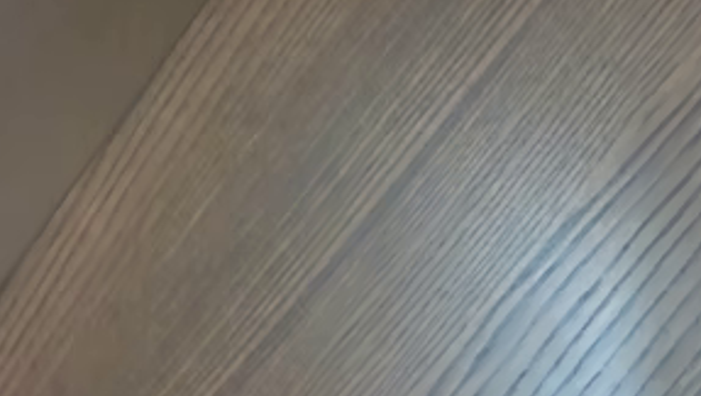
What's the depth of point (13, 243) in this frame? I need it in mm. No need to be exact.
roughly 522 mm

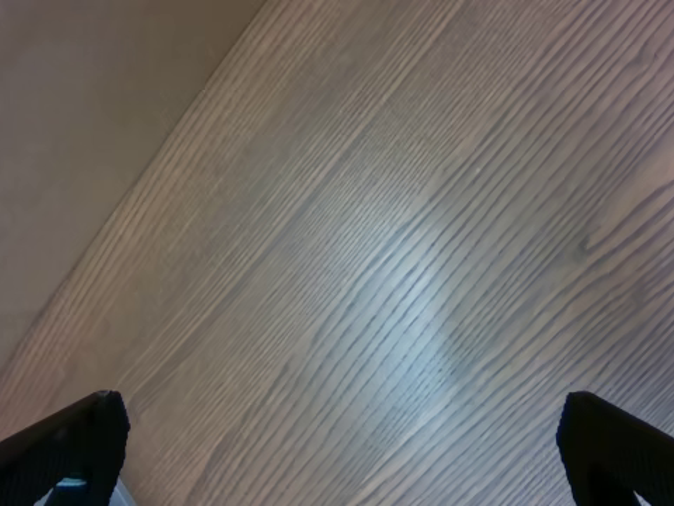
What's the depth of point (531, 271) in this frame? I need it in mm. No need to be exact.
roughly 368 mm

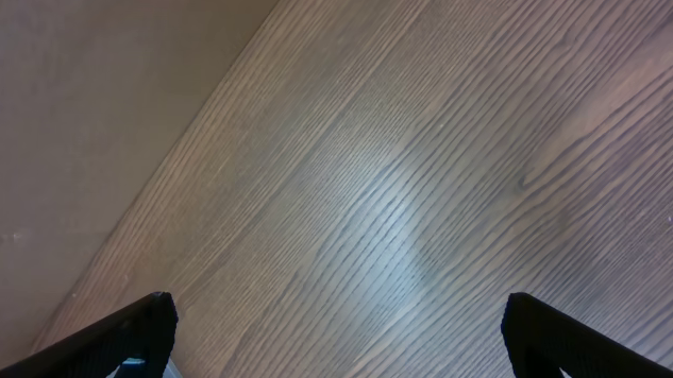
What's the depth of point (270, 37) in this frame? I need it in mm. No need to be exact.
roughly 456 mm

